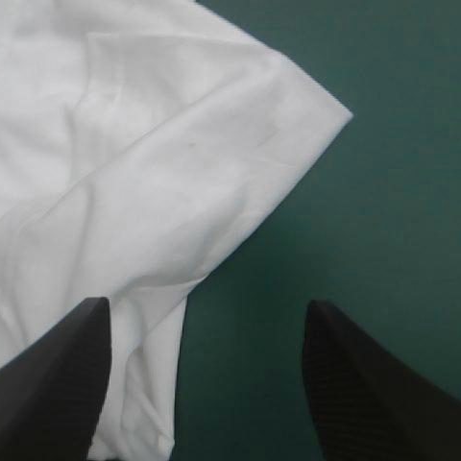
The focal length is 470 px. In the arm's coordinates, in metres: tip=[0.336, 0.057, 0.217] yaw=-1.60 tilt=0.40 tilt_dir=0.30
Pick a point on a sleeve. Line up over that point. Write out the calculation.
Sleeve: at (200, 125)
Spot straight below the gripper: (238, 270)
Error right in the picture ≈ -0.021 m
Error up in the picture ≈ 0.079 m
Picture right, in the arm's axes = (cos(yaw), sin(yaw)) = (cos(-1.60), sin(-1.60)) = (-0.029, -1.000)
Picture up, in the arm's axes = (-sin(yaw), cos(yaw)) = (1.000, -0.029)
Move = error right * picture right + error up * picture up = -0.021 * (-0.029, -1.000) + 0.079 * (1.000, -0.029) = (0.080, 0.019) m
Goal = tip + move = (0.336, 0.057) + (0.080, 0.019) = (0.416, 0.076) m
Length of the move = sqrt(0.080^2 + 0.019^2) = 0.082 m
Lined up to begin with (within 0.02 m)? 0.082 >= 0.02, so no
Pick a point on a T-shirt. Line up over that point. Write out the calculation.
T-shirt: at (93, 148)
Spot straight below the gripper: (238, 270)
Error right in the picture ≈ -0.078 m
Error up in the picture ≈ 0.066 m
Picture right, in the arm's axes = (cos(yaw), sin(yaw)) = (cos(-1.60), sin(-1.60)) = (-0.029, -1.000)
Picture up, in the arm's axes = (-sin(yaw), cos(yaw)) = (1.000, -0.029)
Move = error right * picture right + error up * picture up = -0.078 * (-0.029, -1.000) + 0.066 * (1.000, -0.029) = (0.068, 0.076) m
Goal = tip + move = (0.336, 0.057) + (0.068, 0.076) = (0.404, 0.133) m
Length of the move = sqrt(0.068^2 + 0.076^2) = 0.102 m
Lined up to begin with (within 0.02 m)? 0.102 >= 0.02, so no
